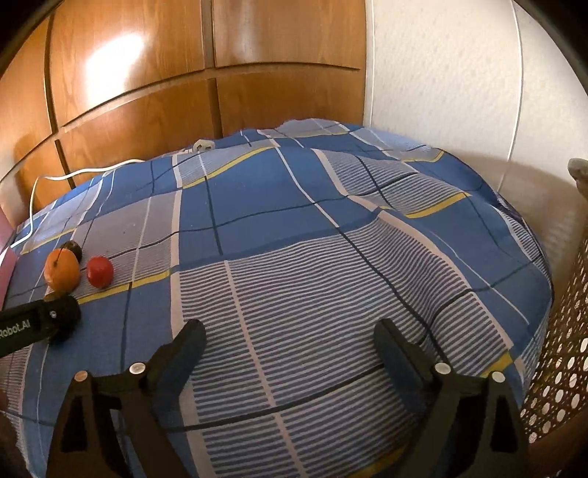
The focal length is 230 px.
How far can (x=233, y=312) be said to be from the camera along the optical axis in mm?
123

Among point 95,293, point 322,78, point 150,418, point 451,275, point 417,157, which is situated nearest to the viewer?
point 150,418

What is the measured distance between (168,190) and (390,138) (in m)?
0.425

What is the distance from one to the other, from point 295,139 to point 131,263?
1.136 ft

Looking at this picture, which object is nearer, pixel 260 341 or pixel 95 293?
pixel 260 341

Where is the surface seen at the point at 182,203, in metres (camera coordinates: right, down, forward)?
(-0.117, -0.058, 0.224)

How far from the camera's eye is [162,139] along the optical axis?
0.383m

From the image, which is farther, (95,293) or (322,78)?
(322,78)

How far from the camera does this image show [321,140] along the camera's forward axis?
14.84 inches

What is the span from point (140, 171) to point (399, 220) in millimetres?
358

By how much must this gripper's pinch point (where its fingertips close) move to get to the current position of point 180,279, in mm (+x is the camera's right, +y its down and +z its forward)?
(-76, -21, 14)

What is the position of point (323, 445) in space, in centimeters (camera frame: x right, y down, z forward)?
(1.4, 7.7, 6.7)

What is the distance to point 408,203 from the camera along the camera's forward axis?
208mm

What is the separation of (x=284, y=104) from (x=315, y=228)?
41.6cm

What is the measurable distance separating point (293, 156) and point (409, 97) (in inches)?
14.86

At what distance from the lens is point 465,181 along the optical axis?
0.270 m

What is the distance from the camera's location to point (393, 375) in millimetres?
79

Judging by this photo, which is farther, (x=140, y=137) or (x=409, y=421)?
(x=140, y=137)

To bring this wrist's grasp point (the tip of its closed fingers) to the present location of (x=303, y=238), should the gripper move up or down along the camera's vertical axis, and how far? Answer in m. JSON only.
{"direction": "up", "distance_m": 0.050}

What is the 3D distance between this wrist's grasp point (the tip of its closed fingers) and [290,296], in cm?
1.4

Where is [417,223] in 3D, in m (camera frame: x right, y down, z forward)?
(0.107, -0.027, 0.165)

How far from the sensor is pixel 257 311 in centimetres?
12.4

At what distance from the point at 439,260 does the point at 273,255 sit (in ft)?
0.367

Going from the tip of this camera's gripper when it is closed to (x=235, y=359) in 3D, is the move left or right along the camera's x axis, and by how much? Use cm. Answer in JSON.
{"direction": "left", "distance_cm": 2.8}

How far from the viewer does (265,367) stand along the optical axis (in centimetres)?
9.8

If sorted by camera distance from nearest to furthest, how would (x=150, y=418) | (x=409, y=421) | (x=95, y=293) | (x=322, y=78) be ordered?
1. (x=150, y=418)
2. (x=409, y=421)
3. (x=95, y=293)
4. (x=322, y=78)

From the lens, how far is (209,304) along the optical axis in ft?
0.419
